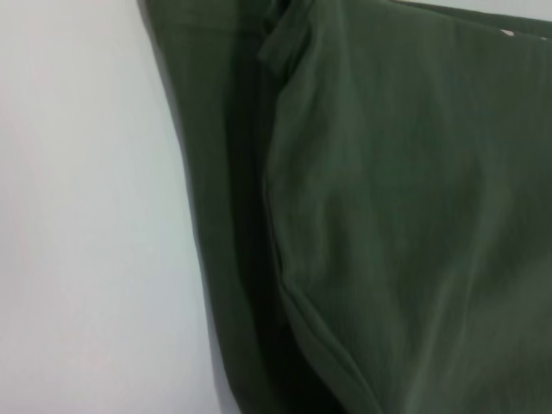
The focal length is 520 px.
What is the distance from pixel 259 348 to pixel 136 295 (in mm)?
56

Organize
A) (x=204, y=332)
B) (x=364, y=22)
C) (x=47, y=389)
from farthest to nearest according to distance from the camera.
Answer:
(x=364, y=22) → (x=204, y=332) → (x=47, y=389)

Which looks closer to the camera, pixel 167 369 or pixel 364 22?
pixel 167 369

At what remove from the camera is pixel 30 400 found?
0.556 feet

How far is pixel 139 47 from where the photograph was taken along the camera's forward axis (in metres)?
0.208

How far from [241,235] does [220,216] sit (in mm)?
12

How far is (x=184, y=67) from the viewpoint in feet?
0.712

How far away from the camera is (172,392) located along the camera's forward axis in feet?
0.634

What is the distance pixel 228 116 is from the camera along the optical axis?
0.224 meters

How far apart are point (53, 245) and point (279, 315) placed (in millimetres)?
93

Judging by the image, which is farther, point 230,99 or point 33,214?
point 230,99

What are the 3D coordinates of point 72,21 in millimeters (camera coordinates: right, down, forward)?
(-73, -70, 196)

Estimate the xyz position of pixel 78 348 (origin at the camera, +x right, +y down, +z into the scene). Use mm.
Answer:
(-65, 47, 179)

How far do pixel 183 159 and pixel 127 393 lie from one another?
0.090 meters

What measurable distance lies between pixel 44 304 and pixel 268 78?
0.128 meters

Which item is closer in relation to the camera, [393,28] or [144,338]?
[144,338]

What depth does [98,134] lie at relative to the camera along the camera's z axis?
19.4cm

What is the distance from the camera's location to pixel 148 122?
20.5 centimetres

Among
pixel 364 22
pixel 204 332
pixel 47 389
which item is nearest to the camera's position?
pixel 47 389

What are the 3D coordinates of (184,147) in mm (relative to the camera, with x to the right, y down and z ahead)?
(-35, -25, 211)

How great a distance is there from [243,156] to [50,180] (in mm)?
78

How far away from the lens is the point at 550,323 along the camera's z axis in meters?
0.306

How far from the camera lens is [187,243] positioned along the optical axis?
205 mm
